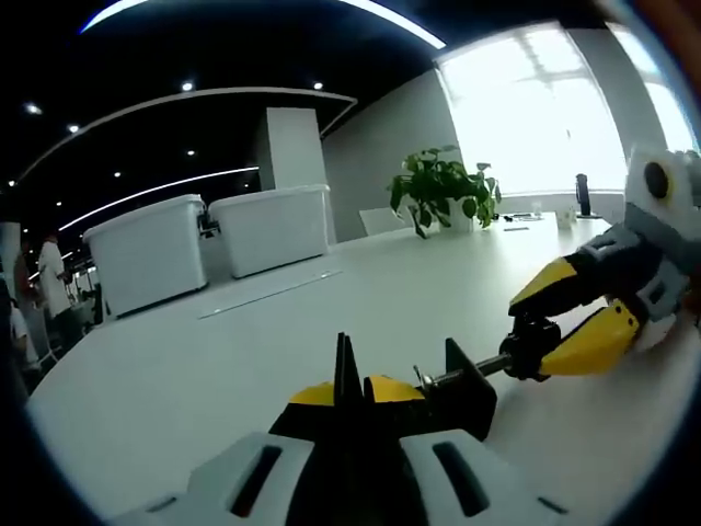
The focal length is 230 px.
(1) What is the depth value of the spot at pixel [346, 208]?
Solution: about 3.774m
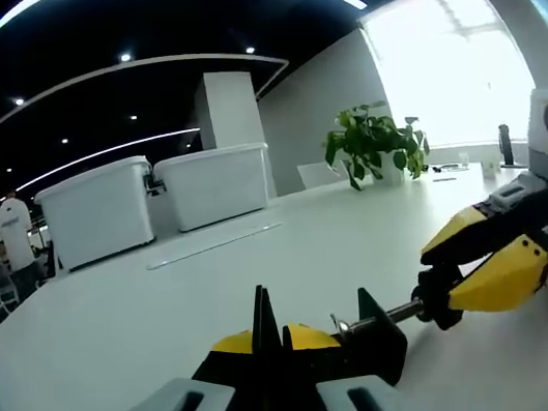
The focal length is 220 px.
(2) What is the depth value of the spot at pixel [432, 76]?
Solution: about 1.416m
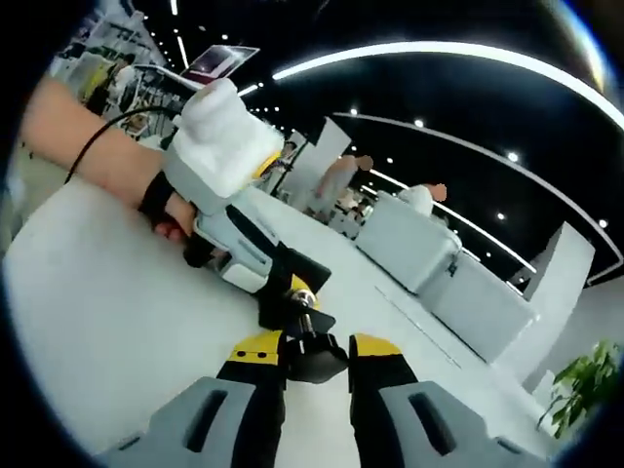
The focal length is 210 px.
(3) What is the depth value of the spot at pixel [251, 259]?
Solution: about 0.141m
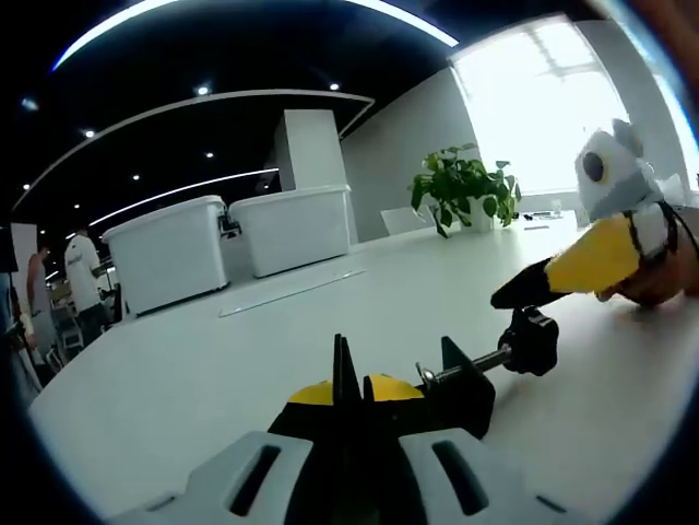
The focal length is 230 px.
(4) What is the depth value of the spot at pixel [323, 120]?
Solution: about 2.659m
